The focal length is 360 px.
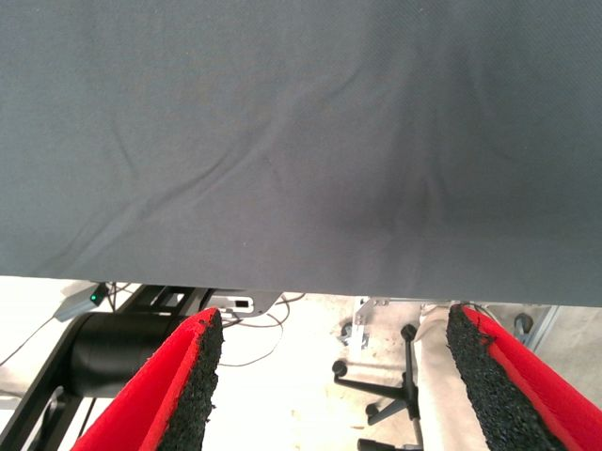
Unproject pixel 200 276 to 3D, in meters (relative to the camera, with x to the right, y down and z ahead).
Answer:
(-0.066, 0.029, 0.234)

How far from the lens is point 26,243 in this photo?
223mm

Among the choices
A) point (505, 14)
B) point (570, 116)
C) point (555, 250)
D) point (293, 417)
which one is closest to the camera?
point (505, 14)

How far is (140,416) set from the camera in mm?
64

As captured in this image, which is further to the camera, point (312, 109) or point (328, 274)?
point (328, 274)

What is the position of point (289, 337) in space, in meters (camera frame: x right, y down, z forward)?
(-0.064, 0.492, 1.693)

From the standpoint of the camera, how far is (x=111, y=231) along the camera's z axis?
0.216m

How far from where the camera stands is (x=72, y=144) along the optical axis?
187 mm

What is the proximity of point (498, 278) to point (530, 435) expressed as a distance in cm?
17.6

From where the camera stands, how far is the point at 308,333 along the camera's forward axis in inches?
65.38

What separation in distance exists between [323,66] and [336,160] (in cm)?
4.5

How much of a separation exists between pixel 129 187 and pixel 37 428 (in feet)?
1.401

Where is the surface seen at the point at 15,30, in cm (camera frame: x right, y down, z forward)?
(-12.6, -8.9, 15.8)

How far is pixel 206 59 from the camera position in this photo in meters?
0.162

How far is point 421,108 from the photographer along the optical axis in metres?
0.169

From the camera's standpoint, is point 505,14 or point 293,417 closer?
point 505,14

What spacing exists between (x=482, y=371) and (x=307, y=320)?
1.579 m

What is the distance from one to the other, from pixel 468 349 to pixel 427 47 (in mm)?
128

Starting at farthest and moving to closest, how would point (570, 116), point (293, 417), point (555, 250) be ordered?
1. point (293, 417)
2. point (555, 250)
3. point (570, 116)

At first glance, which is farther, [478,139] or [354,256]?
[354,256]

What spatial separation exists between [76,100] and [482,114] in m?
0.194

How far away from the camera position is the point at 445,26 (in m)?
0.150

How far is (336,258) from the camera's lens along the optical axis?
0.220 meters
